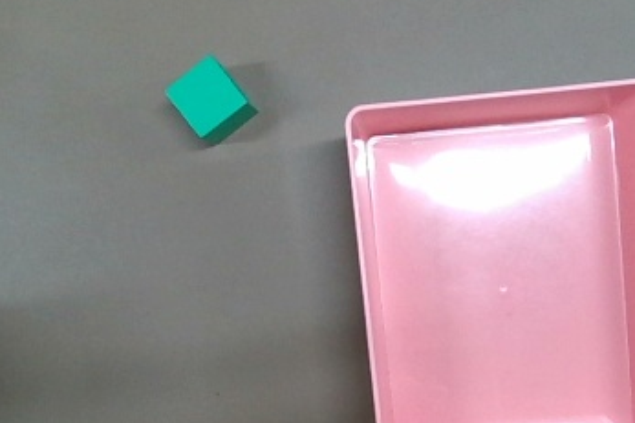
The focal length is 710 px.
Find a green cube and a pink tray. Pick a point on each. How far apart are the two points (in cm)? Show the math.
Green cube: pixel (205, 94), depth: about 57.4 cm
Pink tray: pixel (515, 222), depth: about 63.0 cm
Gap across the image: about 27.8 cm
Depth gap = 63.0 - 57.4 = 5.6 cm
Straight-line distance = sqrt(gap across the image^2 + depth gap^2) = sqrt(27.8^2 + 5.6^2) = 28.4 cm
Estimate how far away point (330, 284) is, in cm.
63.9
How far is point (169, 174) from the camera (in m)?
0.63
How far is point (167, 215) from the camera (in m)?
0.63
